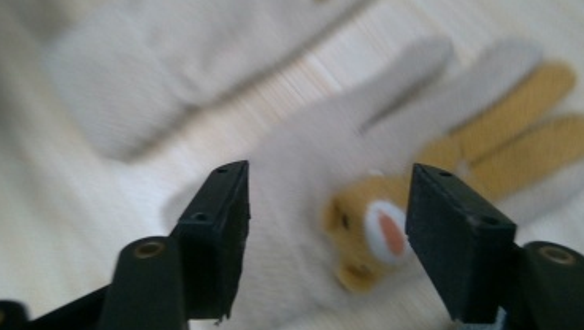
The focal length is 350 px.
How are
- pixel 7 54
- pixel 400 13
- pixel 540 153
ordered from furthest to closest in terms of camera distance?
pixel 7 54, pixel 400 13, pixel 540 153

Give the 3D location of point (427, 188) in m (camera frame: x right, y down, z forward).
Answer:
(0.035, 0.006, 0.089)

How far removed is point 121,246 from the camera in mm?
175

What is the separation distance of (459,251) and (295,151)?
0.109m

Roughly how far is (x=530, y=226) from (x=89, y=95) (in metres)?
0.236

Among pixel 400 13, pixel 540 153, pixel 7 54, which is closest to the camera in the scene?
pixel 540 153

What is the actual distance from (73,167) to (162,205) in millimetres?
57

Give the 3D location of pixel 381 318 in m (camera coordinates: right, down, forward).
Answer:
(0.040, 0.069, 0.154)

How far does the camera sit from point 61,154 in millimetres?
190

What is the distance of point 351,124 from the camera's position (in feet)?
0.566

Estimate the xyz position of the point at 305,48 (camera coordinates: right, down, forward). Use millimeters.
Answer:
(7, -62, 184)

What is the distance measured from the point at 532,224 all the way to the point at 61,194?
0.772 feet

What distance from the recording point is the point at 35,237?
0.183 m

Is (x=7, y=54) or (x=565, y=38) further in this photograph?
(x=7, y=54)

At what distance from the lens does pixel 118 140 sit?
0.614 ft

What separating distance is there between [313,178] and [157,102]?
95 millimetres

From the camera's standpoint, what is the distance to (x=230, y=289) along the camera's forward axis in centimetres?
7.9

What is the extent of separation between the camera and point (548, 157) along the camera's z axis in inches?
6.19

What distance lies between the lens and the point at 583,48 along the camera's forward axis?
165mm

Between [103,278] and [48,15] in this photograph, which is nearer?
[103,278]

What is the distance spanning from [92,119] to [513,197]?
219 millimetres

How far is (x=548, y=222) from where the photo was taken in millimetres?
153

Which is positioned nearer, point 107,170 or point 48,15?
point 107,170
